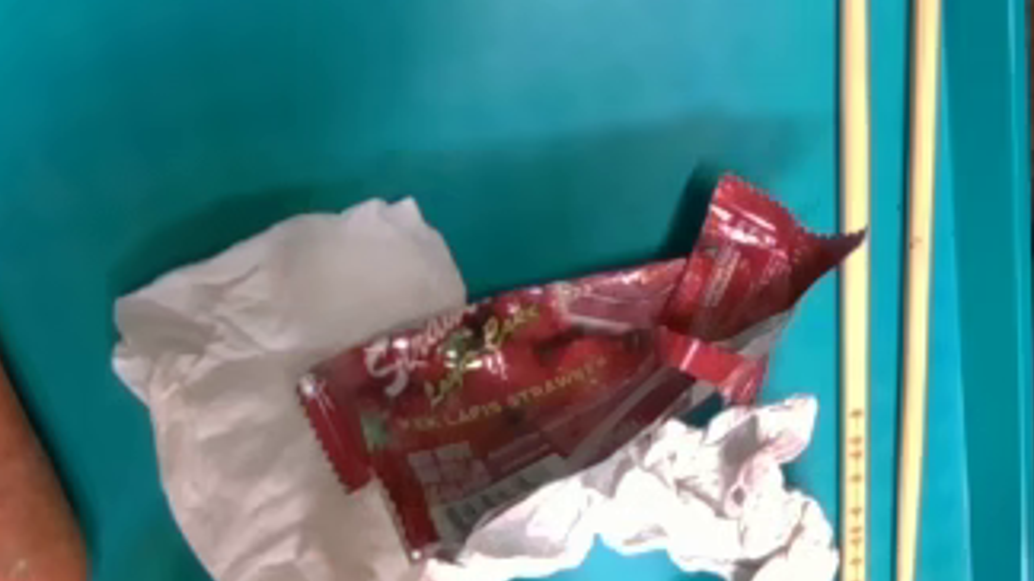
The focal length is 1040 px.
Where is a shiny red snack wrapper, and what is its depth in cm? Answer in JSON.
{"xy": [486, 400], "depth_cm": 25.3}
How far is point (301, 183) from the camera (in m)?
0.260
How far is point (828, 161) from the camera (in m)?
0.285
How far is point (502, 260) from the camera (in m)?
0.275
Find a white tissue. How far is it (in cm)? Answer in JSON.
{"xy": [336, 279], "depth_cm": 25.6}
